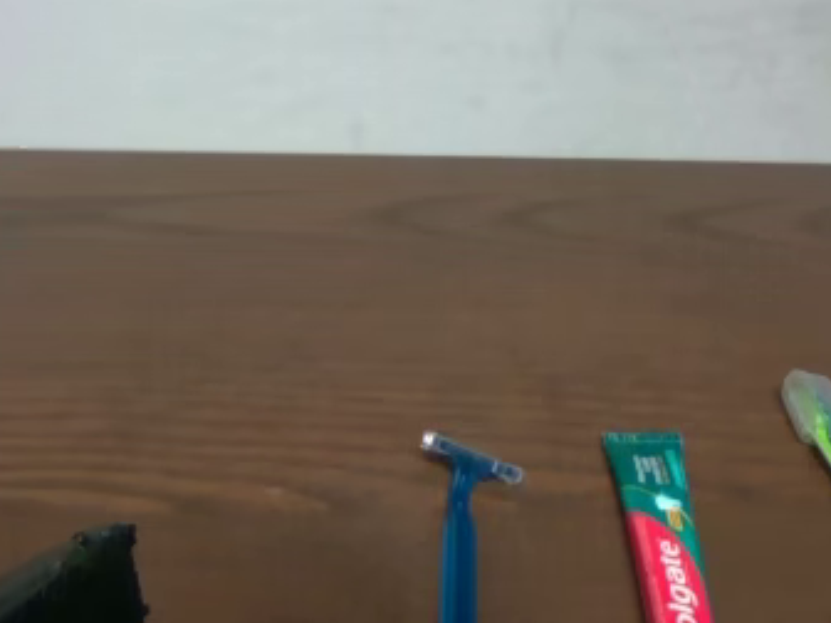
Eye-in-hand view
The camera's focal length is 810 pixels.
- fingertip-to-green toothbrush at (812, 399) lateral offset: Right 143 mm.
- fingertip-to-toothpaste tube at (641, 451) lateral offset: Right 58 mm.
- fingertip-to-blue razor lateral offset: Left 14 mm.
